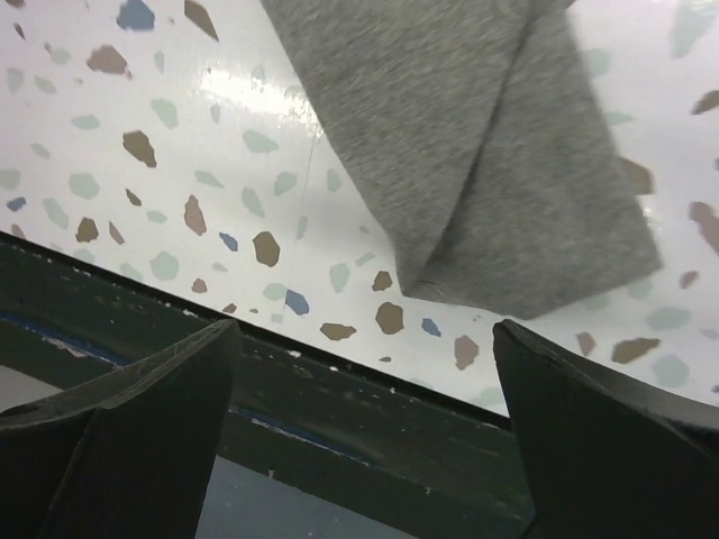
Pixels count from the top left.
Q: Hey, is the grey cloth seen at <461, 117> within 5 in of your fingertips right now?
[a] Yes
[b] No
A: [a] Yes
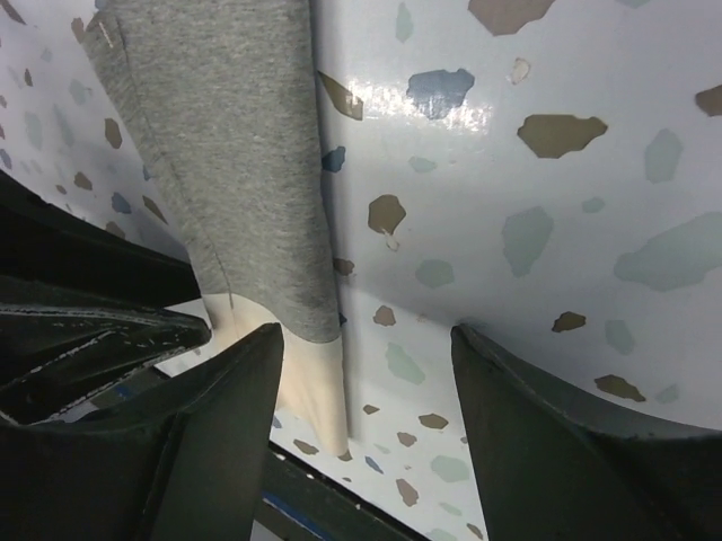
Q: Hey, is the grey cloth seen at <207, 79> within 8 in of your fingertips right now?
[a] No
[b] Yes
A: [b] Yes
